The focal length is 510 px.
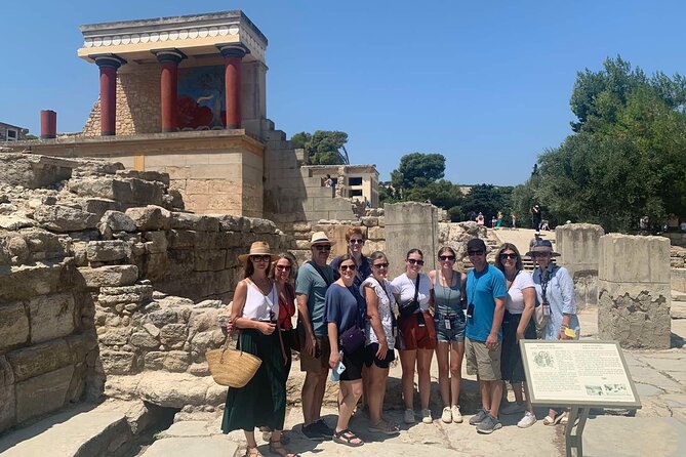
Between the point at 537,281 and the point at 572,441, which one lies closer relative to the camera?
the point at 572,441

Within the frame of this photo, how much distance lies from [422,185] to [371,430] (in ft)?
195

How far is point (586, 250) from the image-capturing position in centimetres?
1126

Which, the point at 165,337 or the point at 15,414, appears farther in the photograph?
the point at 165,337

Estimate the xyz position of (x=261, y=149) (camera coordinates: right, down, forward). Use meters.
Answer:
(-2.43, -2.38, 15.15)

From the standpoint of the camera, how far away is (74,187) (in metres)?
7.05

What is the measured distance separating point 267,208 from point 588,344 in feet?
40.4

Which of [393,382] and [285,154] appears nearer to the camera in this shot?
[393,382]

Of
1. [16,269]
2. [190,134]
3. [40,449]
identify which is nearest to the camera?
[40,449]

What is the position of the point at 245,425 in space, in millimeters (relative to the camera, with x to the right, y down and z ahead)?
(-723, 1465, 3752)

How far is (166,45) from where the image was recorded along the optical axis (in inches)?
580

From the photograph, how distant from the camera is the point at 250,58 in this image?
15453 millimetres

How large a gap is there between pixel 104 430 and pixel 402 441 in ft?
7.86

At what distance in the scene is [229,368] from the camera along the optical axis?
367 cm

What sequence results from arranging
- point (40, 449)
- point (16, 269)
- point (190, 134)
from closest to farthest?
1. point (40, 449)
2. point (16, 269)
3. point (190, 134)

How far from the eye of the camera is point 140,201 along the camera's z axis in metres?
7.74

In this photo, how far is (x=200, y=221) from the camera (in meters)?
7.55

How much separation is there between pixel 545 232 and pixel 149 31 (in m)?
21.4

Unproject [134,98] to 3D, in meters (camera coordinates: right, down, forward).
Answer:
(-6.66, -4.15, 16.17)

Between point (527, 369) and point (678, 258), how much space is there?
19778 millimetres

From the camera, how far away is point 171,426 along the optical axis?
4422 millimetres

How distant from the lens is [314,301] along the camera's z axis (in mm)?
4258

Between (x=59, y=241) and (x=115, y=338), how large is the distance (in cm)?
112
